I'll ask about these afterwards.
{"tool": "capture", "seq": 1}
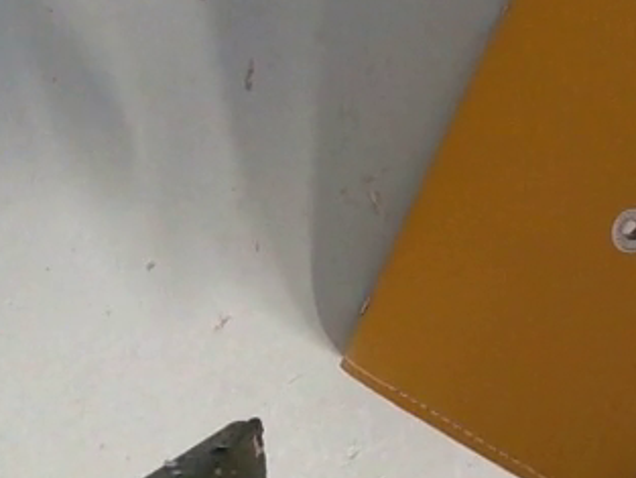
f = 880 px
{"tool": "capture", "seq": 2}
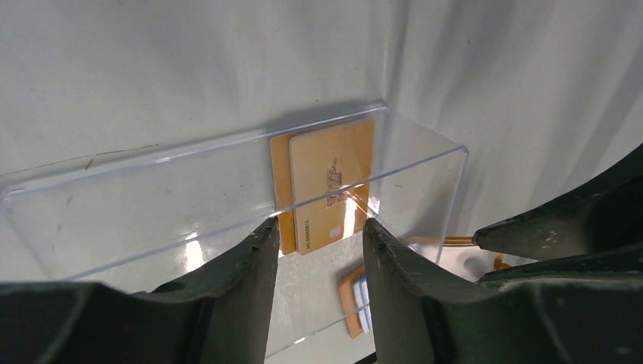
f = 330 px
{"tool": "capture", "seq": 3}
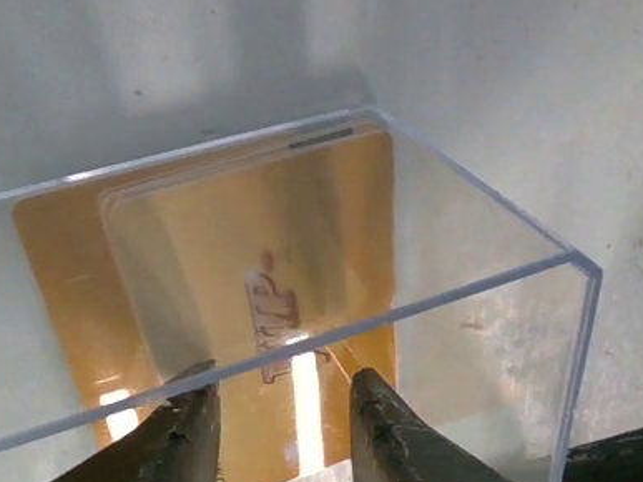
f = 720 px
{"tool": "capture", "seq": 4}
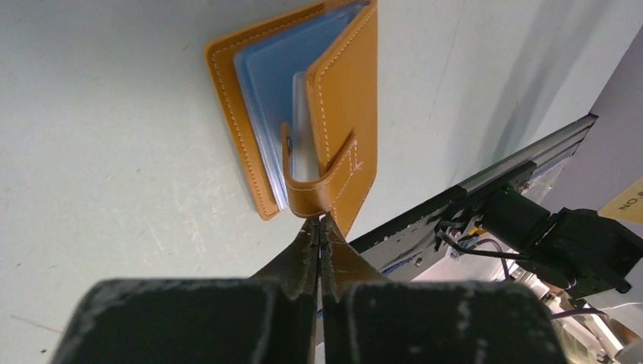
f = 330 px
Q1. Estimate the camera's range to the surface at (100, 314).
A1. about 3.2 cm

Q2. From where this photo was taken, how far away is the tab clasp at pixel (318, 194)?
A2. about 12.7 cm

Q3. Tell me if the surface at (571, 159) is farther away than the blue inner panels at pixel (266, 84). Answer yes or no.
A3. yes

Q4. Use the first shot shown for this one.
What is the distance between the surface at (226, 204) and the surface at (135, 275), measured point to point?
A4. about 2.3 cm

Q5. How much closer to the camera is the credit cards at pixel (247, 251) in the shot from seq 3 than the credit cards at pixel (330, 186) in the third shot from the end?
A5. 7.1 cm

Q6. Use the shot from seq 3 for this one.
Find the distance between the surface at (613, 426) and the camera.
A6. about 23.5 cm

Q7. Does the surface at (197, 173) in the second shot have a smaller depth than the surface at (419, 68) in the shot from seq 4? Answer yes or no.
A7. yes

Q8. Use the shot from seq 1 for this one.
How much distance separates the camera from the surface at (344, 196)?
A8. about 19.7 cm

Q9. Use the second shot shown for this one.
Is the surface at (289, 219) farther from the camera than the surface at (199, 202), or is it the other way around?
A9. the surface at (289, 219)

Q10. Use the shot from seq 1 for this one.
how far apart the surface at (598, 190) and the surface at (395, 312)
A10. about 5.3 cm

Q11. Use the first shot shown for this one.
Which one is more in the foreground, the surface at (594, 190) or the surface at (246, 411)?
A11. the surface at (594, 190)

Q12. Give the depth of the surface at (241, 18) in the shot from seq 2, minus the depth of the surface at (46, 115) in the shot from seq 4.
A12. 3.2 cm

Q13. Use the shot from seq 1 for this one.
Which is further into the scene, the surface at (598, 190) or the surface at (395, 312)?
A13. the surface at (395, 312)

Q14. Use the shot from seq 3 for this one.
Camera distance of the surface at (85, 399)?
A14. about 14.7 cm

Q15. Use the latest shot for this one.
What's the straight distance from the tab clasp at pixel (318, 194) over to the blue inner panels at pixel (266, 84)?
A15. about 5.0 cm

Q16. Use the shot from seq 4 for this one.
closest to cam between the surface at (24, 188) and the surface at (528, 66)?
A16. the surface at (24, 188)

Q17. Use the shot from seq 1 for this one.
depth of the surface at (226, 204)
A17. about 18.6 cm

